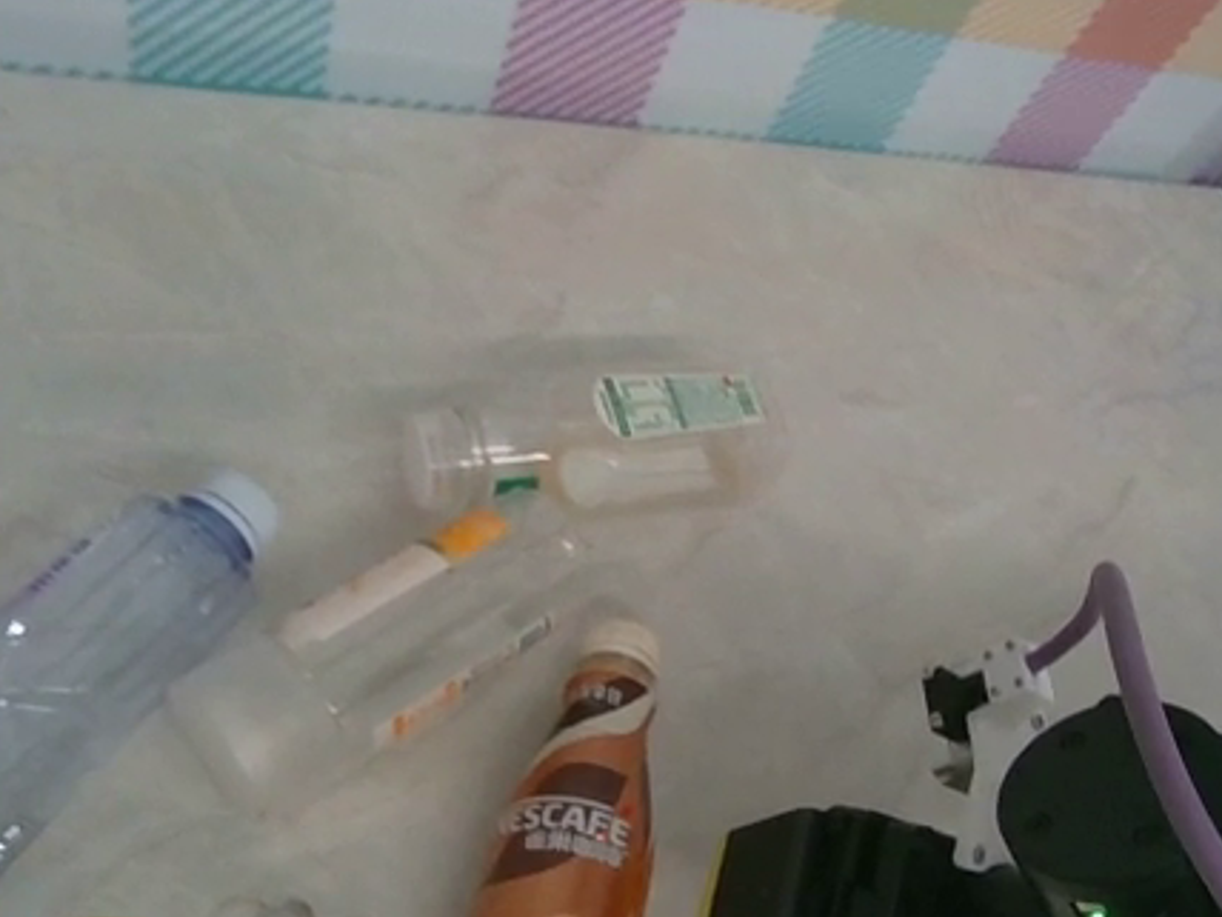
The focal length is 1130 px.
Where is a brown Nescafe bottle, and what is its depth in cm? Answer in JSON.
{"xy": [558, 909], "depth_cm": 36.5}
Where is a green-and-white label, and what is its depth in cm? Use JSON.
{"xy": [640, 407], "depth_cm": 47.0}
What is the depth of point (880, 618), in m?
0.545
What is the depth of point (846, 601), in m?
0.542
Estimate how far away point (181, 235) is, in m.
0.488
